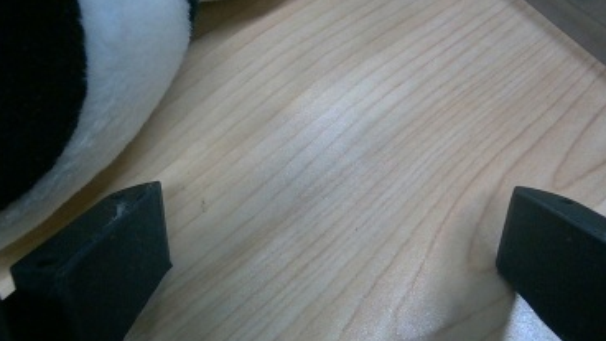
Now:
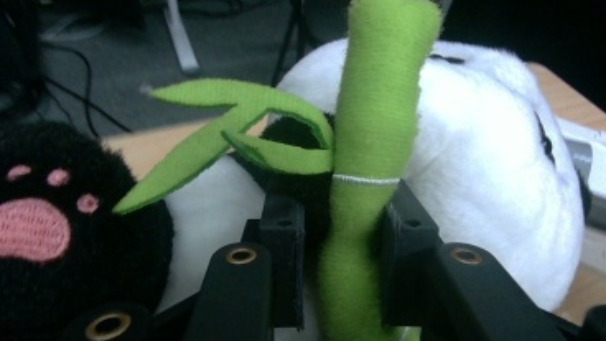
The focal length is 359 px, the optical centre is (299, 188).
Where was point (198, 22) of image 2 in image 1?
out of view
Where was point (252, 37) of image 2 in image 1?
out of view
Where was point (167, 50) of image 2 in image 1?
out of view
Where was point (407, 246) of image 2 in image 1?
moved
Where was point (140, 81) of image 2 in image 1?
out of view
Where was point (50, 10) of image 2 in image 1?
out of view
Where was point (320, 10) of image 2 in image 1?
out of view
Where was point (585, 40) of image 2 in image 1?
out of view
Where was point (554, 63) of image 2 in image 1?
out of view
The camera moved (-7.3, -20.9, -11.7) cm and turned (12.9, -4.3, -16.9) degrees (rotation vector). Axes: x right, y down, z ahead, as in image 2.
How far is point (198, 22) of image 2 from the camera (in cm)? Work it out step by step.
Same point in image 1: out of view, so can't triangulate
Depth by eye ≈ 175.4 cm
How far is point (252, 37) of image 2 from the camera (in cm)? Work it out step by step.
Same point in image 1: out of view, so can't triangulate
Depth by eye ≈ 170.7 cm
